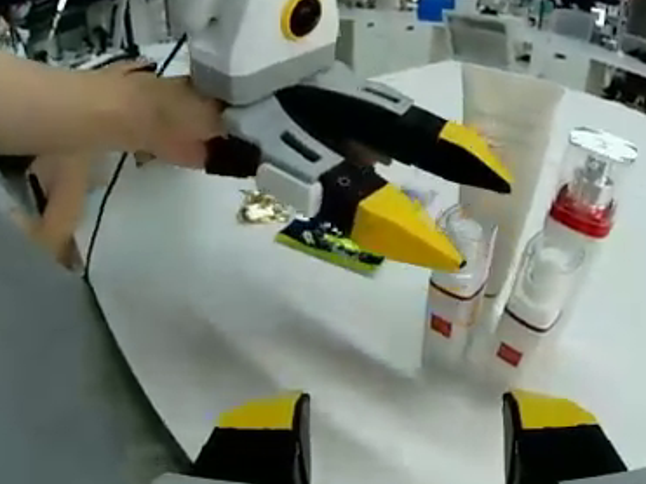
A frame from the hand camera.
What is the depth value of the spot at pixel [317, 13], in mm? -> roughly 161mm
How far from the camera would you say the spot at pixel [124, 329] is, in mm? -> roughly 305mm
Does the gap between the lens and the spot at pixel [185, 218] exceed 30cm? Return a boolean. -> true
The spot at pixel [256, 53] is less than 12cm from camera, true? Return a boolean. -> false
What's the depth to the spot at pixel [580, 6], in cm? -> roughly 327.2cm
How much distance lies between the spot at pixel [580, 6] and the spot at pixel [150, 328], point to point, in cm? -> roughly 559.3cm
